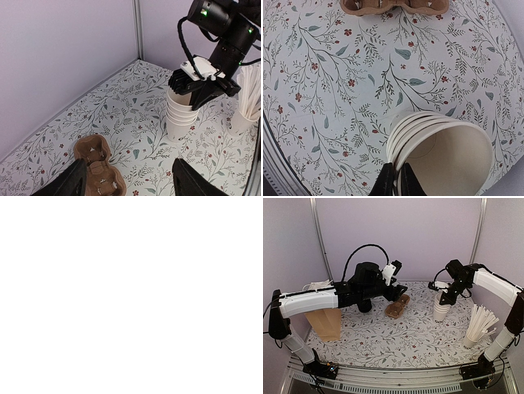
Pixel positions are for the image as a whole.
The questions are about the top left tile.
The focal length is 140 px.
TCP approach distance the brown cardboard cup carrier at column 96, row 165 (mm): 156
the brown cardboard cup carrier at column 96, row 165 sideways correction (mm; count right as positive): -89
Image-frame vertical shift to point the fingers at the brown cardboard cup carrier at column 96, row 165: down
